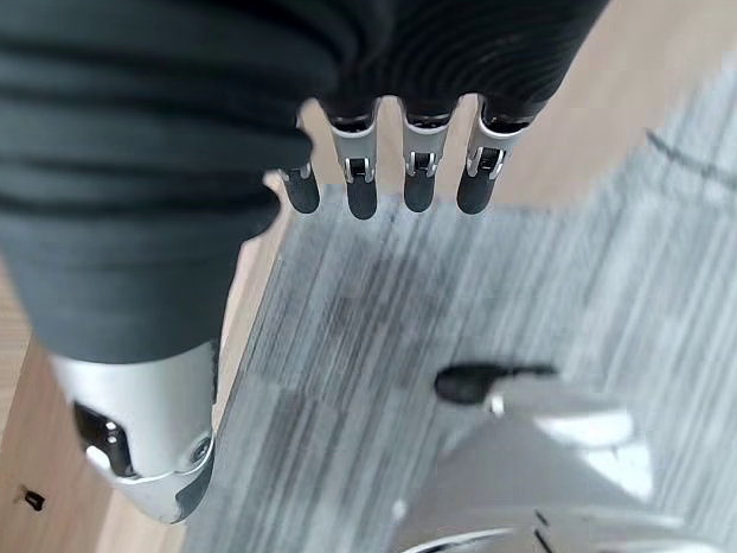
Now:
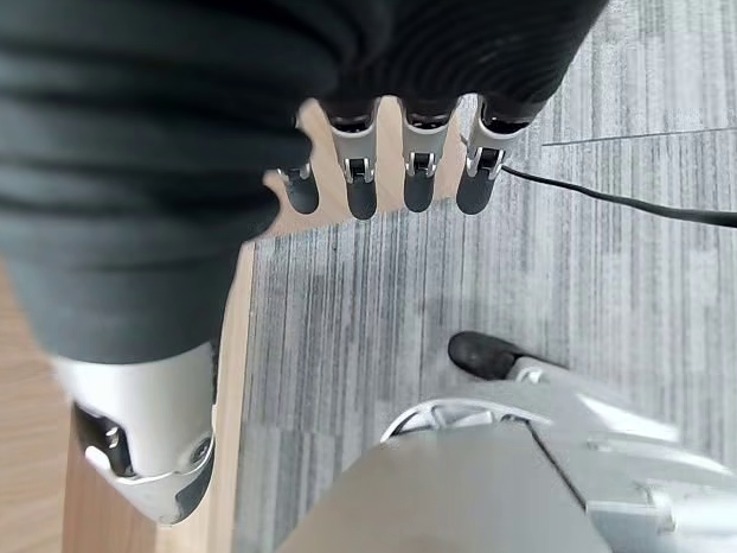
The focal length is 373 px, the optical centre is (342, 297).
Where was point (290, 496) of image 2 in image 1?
[276, 455]
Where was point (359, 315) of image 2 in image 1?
[400, 296]
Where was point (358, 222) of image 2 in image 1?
hidden
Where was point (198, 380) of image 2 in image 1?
on the gripper
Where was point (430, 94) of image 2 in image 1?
on the gripper
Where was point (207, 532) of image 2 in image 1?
hidden
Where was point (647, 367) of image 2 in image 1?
[662, 427]
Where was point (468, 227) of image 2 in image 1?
[547, 238]
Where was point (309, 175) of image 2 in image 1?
on the gripper
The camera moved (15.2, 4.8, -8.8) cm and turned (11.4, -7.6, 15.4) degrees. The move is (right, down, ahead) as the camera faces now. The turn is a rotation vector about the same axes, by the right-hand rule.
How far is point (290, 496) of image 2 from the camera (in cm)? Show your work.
Match in image 1: (276, 455)
Lens distortion: small
Corrected for the turn = (276, 455) rotated by (-11.4, 7.6, -15.4) degrees = (381, 556)
Disparity in x = 381 - 290 = 91 px
Pixels from centre = 381 - 342 = 39 px
Depth = (focal length * move right - pixels from centre * move ahead) / disparity = (373 * 15.2 - 39 * (-8.8)) / 91 = (5669.6 - (-343.2)) / 91 = 6012.8 / 91 = 66.1 cm
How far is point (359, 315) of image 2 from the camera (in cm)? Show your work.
Match in image 1: (400, 296)
Lens distortion: small
Corrected for the turn = (400, 296) rotated by (-11.4, 7.6, -15.4) degrees = (461, 348)
Disparity in x = 461 - 359 = 102 px
Pixels from centre = 461 - 342 = 119 px
Depth = (focal length * move right - pixels from centre * move ahead) / disparity = (373 * 15.2 - 119 * (-8.8)) / 102 = (5669.6 - (-1047.2)) / 102 = 6716.8 / 102 = 65.9 cm
